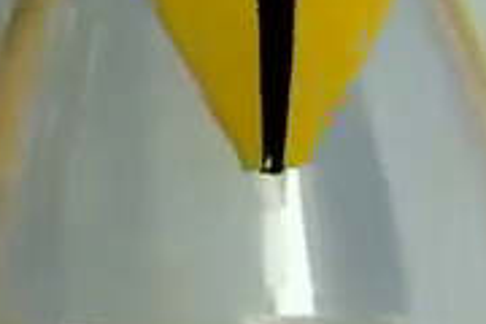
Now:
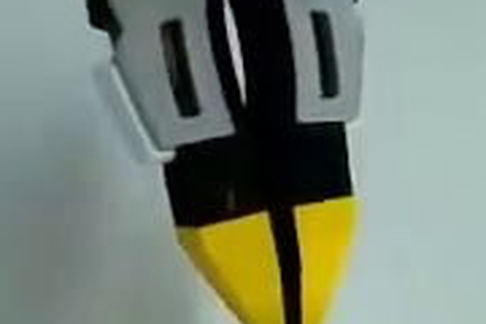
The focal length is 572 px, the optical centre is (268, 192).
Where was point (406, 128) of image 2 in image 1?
out of view
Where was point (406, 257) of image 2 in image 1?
out of view
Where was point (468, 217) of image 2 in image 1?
out of view
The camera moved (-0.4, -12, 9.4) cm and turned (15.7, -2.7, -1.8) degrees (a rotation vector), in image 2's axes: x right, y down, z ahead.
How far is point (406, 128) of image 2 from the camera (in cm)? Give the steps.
Match in image 1: out of view, so can't triangulate
Estimated depth ~ 40.2 cm
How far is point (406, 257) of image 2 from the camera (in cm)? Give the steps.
Match in image 1: out of view, so can't triangulate
Estimated depth ~ 30.4 cm
